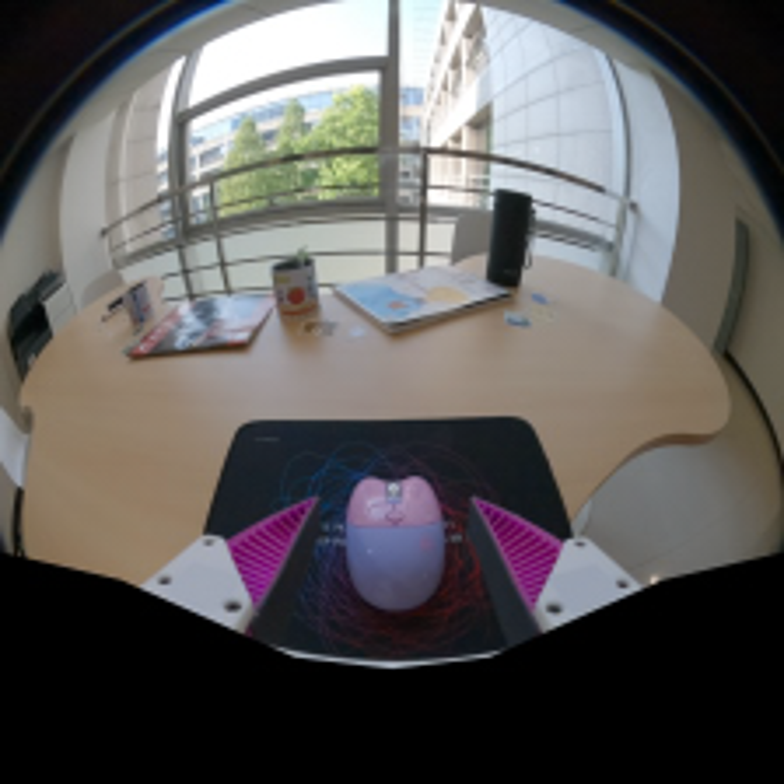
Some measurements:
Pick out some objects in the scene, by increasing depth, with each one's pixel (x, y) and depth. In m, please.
pink and purple computer mouse: [393, 526]; 0.175 m
black mouse pad: [274, 467]; 0.255 m
white mug: [295, 288]; 0.440 m
magazine: [218, 320]; 0.470 m
black cylindrical speaker: [512, 215]; 0.499 m
magazine: [411, 299]; 0.501 m
small sticker: [540, 313]; 0.512 m
white chair: [470, 236]; 1.179 m

